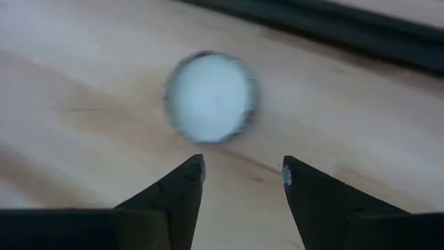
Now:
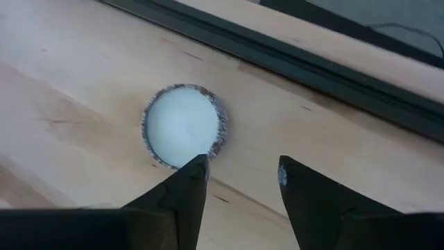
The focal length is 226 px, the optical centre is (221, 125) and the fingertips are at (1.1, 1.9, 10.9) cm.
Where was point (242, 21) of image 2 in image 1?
out of view
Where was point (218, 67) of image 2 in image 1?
[242, 36]
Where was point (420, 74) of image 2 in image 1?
out of view
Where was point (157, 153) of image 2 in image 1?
[183, 127]
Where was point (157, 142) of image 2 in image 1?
[182, 115]
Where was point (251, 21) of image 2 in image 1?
out of view
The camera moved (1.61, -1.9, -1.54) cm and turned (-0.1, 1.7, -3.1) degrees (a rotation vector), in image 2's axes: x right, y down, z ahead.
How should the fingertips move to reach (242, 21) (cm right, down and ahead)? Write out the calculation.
Same point in image 1: out of view, so can't triangulate
Estimated depth ≈ 17.0 cm
Right of the camera = (x − centre x) × depth ÷ focal length = (242 − 221) × 17.0 ÷ 226 = 1.6 cm
Down from the camera = (y − centre y) × depth ÷ focal length = (21 − 125) × 17.0 ÷ 226 = -7.8 cm
Offset = (right, down, depth) − fingertips = (1.6, -7.8, 17.0) − (1.1, 1.9, 10.9) = (0.5, -9.7, 6.1) cm
Would closing now pinch that exact spot? no
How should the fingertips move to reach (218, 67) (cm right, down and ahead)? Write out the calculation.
Same point in image 1: (242, 36)
Lens distortion: small
With the camera's turn undone = (242, 36) rotated by (0.1, -1.7, 3.1) degrees = (240, 37)
Shift in y = 37 − 67 = -30 px
Pixels from centre = 37 − 125 = -88 px
Depth = (focal length × move down − pixels from centre × move ahead) ÷ shift = (226 × (-1.9) − (-88) × (-1.54)) ÷ (-30) = (-429.4 − 135.52) ÷ (-30) = -564.92 ÷ (-30) = 18.8 cm
Right of the camera = (x − centre x) × depth ÷ focal length = (218 − 221) × 18.8 ÷ 226 = -0.2 cm
Down from the camera = (y − centre y) × depth ÷ focal length = (67 − 125) × 18.8 ÷ 226 = -4.8 cm
Offset = (right, down, depth) − fingertips = (-0.2, -4.8, 18.8) − (1.1, 1.9, 10.9) = (-1.3, -6.7, 7.9) cm
Would closing now pinch that exact spot? no
